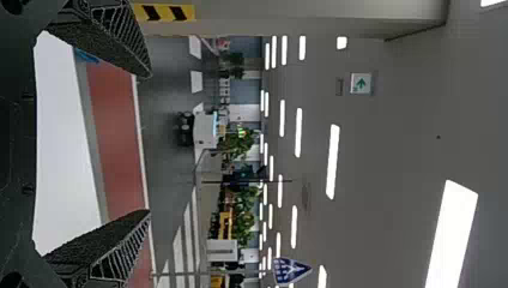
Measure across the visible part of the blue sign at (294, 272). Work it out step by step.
Real size ≈ 45.5 cm
Edge pixels: (273, 272), (310, 272)
Size in pixels = 310 − 273 = 37 px
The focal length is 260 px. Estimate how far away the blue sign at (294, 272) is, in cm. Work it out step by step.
Depth = focal length × real size ÷ size in pixels = 260 × 45.5 ÷ 37 = 319.7 cm
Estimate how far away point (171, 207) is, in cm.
442.6
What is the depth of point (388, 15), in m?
1.929
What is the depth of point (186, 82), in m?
5.912
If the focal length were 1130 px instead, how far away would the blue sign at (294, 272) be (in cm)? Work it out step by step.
Depth = focal length × real size ÷ size in pixels = 1130 × 45.5 ÷ 37 = 1389.6 cm
